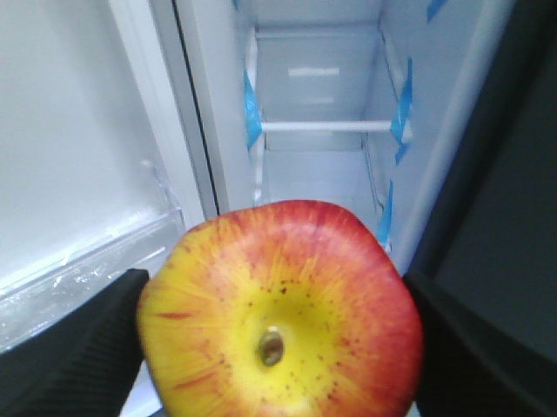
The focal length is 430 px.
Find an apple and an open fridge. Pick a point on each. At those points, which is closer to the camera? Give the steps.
Apple: pixel (278, 313), depth ≈ 9.5 cm
Open fridge: pixel (321, 78), depth ≈ 107.6 cm
Depths: 9.5 < 107.6
Closer: apple
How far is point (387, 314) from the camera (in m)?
0.096
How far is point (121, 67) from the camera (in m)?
0.415
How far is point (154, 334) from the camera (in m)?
0.094
